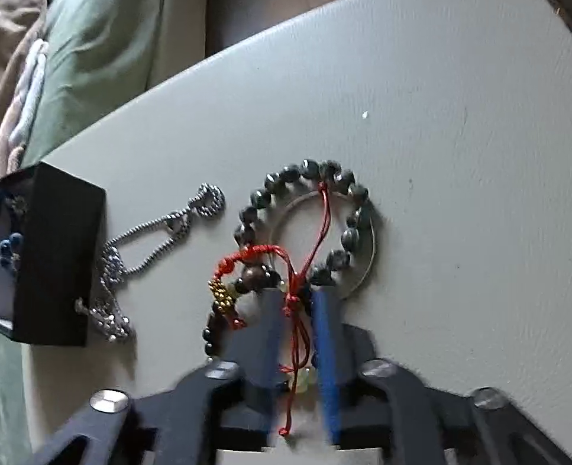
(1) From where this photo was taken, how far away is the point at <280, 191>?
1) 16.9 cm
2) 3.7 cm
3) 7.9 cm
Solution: 1)
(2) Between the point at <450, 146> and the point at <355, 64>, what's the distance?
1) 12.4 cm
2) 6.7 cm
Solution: 2)
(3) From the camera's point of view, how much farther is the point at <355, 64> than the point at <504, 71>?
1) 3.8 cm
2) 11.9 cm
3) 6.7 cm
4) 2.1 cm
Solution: 1)
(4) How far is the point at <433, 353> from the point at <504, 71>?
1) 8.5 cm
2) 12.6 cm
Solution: 2)
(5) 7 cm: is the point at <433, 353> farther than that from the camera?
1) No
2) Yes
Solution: 2)
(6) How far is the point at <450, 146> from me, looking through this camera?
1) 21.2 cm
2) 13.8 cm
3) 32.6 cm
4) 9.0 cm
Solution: 2)
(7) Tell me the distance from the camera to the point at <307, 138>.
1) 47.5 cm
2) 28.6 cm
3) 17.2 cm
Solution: 3)
